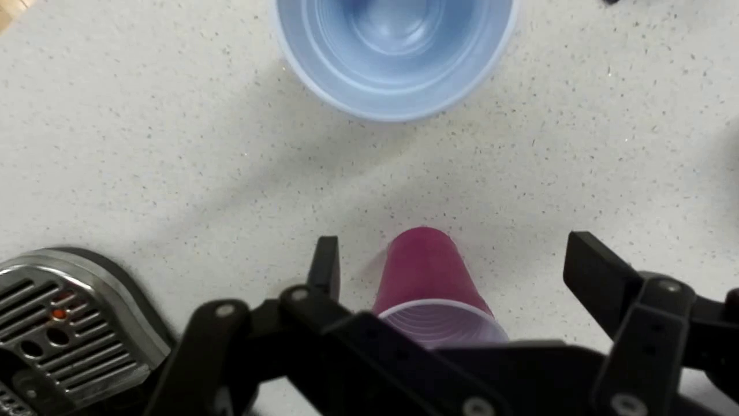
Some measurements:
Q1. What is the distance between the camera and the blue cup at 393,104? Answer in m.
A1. 0.19 metres

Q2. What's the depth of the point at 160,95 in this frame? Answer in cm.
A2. 30 centimetres

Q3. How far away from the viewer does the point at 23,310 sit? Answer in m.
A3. 0.34 metres

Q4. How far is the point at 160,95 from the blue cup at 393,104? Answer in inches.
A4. 8 inches

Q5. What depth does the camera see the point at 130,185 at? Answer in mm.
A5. 333 millimetres

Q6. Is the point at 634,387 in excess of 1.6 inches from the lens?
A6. yes

